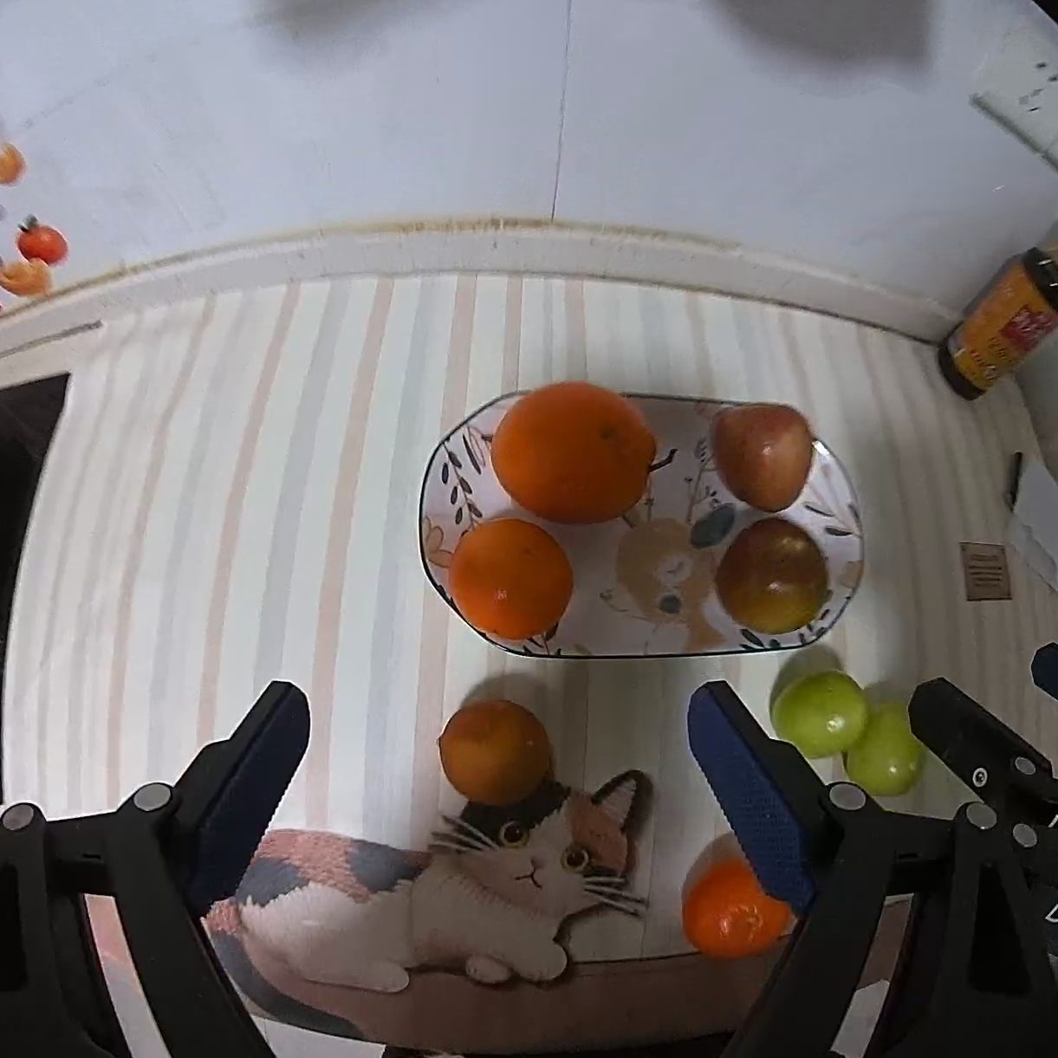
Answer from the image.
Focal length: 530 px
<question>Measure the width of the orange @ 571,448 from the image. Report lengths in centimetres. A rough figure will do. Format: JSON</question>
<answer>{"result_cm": 8}</answer>
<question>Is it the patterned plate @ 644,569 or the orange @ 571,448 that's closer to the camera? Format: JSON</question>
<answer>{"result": "orange"}</answer>
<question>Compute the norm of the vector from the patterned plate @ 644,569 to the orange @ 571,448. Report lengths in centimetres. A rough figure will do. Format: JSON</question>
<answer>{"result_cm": 10}</answer>
